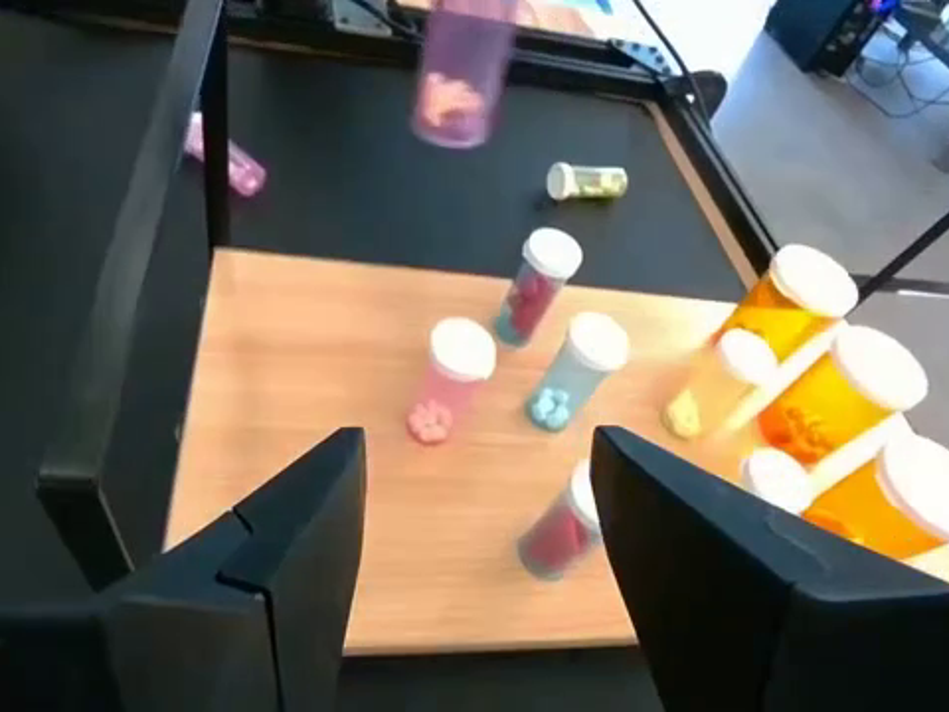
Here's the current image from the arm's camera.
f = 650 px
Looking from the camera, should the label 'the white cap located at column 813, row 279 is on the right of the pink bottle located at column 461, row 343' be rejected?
No
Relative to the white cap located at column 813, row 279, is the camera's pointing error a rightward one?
No
